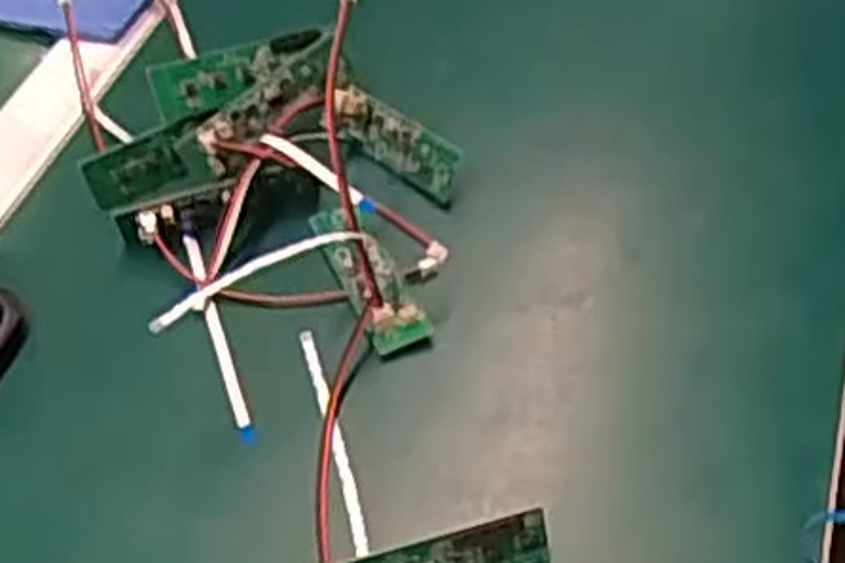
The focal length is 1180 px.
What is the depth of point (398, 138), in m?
0.493
